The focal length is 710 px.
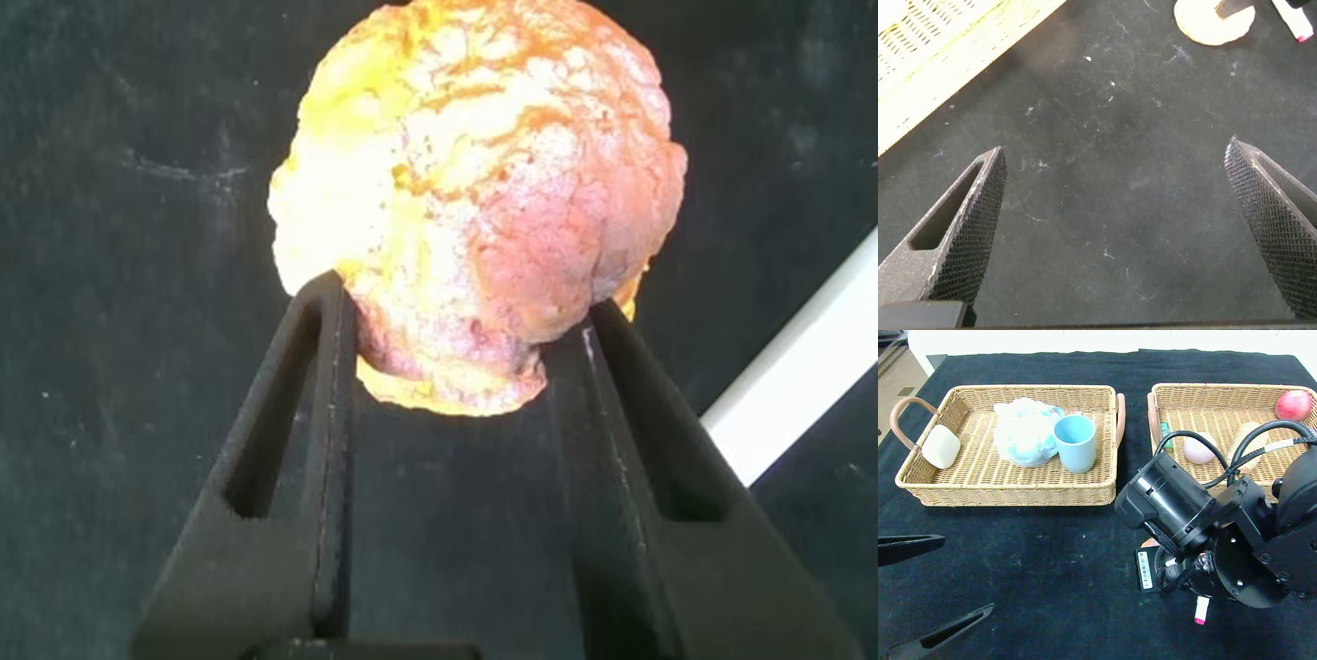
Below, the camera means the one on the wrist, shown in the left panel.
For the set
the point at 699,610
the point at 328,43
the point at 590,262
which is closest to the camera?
the point at 699,610

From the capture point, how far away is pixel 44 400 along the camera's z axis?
0.579 feet

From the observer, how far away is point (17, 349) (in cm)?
17.0

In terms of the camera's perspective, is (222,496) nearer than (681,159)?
Yes

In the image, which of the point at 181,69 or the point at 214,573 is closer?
the point at 214,573

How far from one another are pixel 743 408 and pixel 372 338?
0.092m

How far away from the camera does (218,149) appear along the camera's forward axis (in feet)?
0.485

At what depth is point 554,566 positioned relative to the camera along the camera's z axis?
194mm

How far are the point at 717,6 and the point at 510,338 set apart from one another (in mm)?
78

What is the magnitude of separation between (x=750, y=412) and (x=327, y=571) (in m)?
0.120

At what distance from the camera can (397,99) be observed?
10.7cm

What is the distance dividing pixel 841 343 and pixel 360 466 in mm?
113

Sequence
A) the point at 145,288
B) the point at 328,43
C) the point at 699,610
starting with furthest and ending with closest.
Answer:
the point at 145,288 > the point at 328,43 > the point at 699,610

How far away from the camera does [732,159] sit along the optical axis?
14.7 centimetres

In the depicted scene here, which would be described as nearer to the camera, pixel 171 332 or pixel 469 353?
pixel 469 353

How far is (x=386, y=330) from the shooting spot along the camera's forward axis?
0.113 meters

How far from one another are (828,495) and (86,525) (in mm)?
197

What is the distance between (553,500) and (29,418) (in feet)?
0.451

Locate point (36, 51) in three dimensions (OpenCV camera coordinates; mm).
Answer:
(-83, -57, 140)

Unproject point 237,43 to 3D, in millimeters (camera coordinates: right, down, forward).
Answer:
(-40, -57, 139)

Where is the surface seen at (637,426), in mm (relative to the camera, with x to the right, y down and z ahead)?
(26, 13, 95)

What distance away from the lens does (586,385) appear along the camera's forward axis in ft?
0.330

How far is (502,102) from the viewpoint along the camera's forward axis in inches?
4.02
